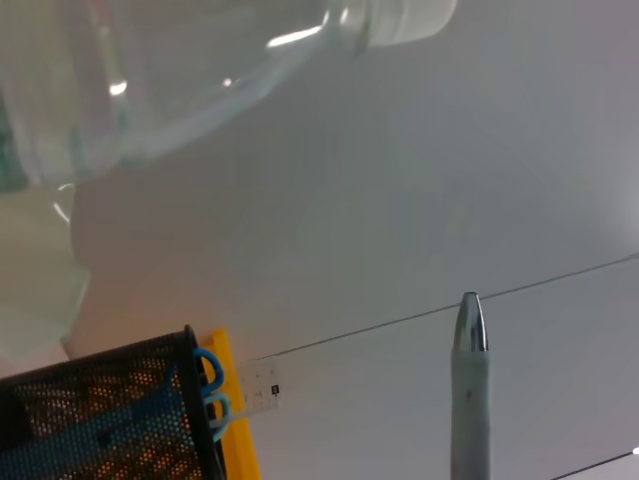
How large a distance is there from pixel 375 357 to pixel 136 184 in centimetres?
30.1

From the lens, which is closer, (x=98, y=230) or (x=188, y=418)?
(x=188, y=418)

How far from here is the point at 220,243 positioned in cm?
46.1

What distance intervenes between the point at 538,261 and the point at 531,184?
9.6 centimetres

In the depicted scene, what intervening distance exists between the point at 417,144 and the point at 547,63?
11.0cm

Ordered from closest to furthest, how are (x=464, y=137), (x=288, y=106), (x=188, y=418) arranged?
(x=188, y=418) < (x=288, y=106) < (x=464, y=137)

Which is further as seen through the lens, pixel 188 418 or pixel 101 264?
pixel 101 264

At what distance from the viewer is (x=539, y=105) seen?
47.3cm

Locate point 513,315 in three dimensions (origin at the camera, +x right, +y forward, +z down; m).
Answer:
(0.204, 0.623, 0.074)

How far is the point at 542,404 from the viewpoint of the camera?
746 mm

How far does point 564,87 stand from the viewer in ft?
1.543

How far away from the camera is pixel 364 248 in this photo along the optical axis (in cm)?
50.7

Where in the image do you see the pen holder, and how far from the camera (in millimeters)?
(110,420), 277 millimeters

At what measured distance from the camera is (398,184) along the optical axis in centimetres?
47.8

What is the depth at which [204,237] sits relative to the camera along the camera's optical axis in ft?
1.489

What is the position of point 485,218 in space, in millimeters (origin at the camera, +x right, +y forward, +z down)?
(149, 527, -21)

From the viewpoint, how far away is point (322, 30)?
390 millimetres

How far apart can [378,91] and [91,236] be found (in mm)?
224
